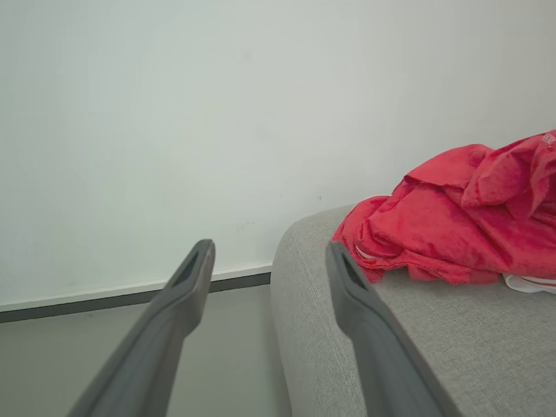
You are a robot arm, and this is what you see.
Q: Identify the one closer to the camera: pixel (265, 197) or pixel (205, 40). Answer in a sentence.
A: The closer one is pixel (205, 40).
